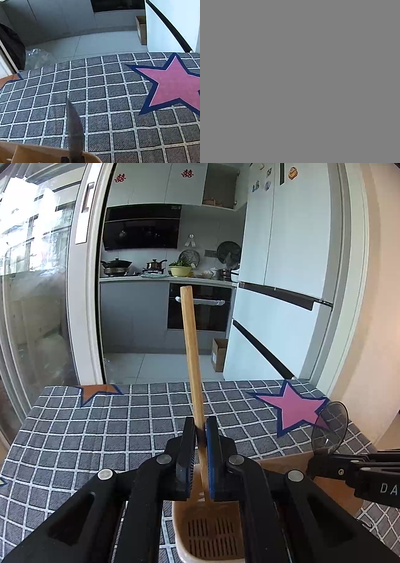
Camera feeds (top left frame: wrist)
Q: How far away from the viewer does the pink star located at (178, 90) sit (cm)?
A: 31.6 centimetres.
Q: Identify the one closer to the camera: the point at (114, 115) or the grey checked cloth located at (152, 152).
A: The grey checked cloth located at (152, 152).
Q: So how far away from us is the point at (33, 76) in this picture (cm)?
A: 43.0 centimetres.
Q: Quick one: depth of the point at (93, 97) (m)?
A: 0.332 metres.
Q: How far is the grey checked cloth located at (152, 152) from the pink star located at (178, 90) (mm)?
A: 156 millimetres.
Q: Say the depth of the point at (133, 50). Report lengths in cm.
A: 150.0 centimetres.
